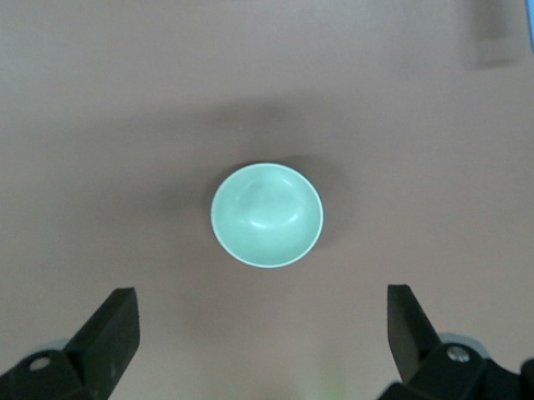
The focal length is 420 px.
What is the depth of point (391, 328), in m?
0.142
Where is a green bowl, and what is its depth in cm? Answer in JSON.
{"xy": [264, 209], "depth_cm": 54.9}
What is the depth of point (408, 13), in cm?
49.2
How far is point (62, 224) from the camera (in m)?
0.561
